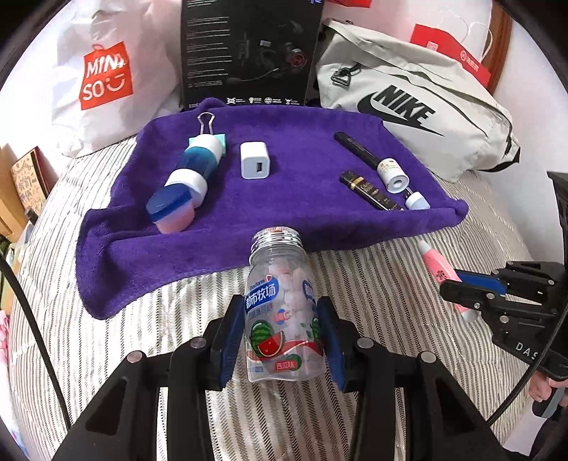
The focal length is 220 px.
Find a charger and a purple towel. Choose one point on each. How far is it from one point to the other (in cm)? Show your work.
Charger: at (255, 160), depth: about 19.2 cm
Purple towel: at (302, 184), depth: about 21.2 cm
Offset across the image: about 4.9 cm
Depth offset = 21.2 - 19.2 = 2.0 cm
Straight-line distance = sqrt(offset across the image^2 + depth offset^2) = sqrt(4.9^2 + 2.0^2) = 5.3 cm
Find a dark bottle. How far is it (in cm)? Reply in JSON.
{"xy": [371, 190], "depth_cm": 20.5}
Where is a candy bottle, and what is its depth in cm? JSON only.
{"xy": [284, 312], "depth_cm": 9.0}
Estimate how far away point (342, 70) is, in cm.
26.3
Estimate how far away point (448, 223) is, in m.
0.184
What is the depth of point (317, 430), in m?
0.100
